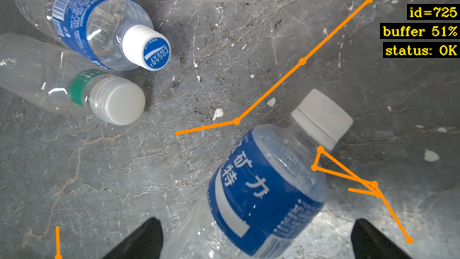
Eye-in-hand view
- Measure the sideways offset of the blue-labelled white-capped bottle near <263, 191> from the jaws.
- 4 mm to the right
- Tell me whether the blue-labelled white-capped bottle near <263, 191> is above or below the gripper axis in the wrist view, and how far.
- 11 mm up
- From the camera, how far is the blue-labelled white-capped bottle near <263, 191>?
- 98 mm
